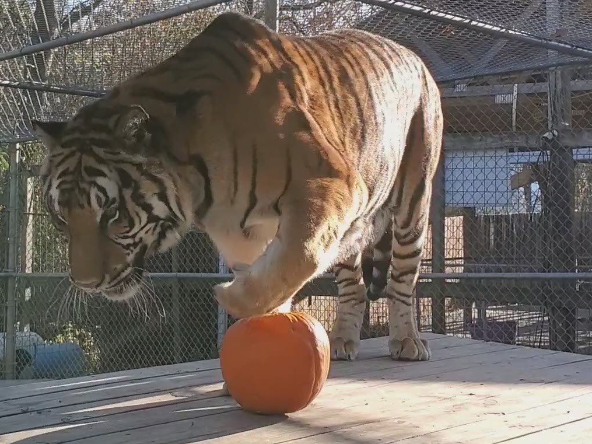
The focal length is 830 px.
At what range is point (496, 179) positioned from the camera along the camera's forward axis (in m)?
7.31

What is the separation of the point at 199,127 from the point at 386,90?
141 centimetres

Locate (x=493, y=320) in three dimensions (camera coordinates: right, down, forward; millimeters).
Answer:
(1942, 983, 8577)

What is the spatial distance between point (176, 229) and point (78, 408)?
0.79 meters

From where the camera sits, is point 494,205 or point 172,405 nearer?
point 172,405

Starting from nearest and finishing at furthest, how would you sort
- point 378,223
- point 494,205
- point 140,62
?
point 378,223
point 140,62
point 494,205

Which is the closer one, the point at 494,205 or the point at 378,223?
the point at 378,223

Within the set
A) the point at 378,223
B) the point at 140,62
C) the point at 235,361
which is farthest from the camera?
the point at 140,62

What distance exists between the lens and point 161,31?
5762mm

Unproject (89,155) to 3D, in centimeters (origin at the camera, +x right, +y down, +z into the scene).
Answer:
(-75, -24, 297)

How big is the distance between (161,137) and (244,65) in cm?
46

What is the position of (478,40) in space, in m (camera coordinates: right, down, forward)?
(1.24, -1.24, 5.92)

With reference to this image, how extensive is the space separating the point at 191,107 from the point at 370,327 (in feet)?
18.0

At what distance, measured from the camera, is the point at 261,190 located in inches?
122

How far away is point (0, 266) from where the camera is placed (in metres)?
9.22

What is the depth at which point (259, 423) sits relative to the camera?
9.69ft

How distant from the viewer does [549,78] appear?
6590mm

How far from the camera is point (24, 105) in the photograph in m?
6.67

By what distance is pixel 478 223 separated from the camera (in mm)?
8260

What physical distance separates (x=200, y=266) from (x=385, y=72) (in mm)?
4607

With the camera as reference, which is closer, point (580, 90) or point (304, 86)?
point (304, 86)

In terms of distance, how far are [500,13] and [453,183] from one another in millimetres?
3048

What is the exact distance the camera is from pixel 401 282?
15.4 ft
